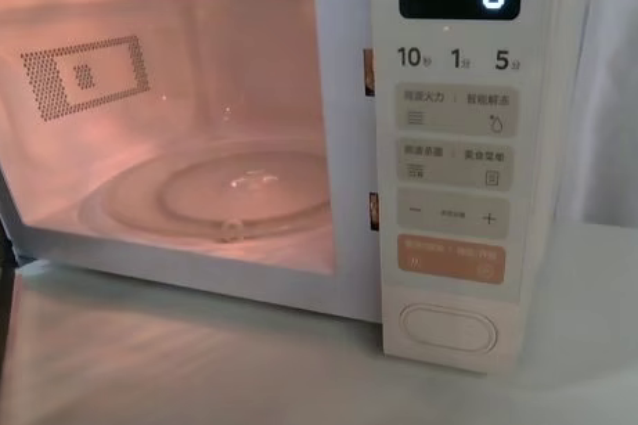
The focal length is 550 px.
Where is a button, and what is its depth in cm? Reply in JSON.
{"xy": [468, 331], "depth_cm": 31.3}
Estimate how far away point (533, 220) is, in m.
0.274
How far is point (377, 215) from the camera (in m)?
0.296
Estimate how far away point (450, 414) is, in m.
0.315
